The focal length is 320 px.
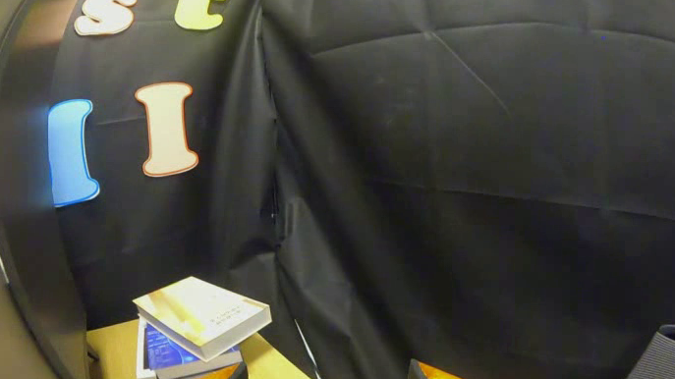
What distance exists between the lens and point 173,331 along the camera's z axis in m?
0.42

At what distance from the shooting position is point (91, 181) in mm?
554

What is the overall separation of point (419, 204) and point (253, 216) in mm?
478

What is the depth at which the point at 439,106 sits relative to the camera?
1.847 feet

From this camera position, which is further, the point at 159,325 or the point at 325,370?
the point at 325,370

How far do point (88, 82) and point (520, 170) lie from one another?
0.97m

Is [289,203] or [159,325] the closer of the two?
[159,325]

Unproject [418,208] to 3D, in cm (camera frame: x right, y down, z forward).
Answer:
(16.4, 4.1, 61.9)

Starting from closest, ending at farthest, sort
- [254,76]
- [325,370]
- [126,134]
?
[126,134] < [325,370] < [254,76]

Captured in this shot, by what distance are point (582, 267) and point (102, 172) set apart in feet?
3.38

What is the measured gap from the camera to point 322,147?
78.3cm

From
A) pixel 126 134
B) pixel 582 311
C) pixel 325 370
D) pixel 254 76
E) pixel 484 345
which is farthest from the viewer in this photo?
pixel 254 76

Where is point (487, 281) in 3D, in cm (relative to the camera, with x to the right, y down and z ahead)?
(29.6, 19.1, 53.1)

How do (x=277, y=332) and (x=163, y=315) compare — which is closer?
(x=163, y=315)

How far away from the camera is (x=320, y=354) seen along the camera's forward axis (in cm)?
77.6

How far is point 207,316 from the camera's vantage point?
0.46 meters

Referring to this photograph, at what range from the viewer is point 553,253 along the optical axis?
0.45 meters

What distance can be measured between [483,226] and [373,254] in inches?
10.70

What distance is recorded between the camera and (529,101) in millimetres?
454

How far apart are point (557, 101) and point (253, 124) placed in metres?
0.77

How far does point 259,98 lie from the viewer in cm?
89.3

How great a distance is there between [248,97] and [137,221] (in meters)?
0.52

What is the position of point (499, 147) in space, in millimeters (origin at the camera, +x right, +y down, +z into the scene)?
(287, -95, 500)
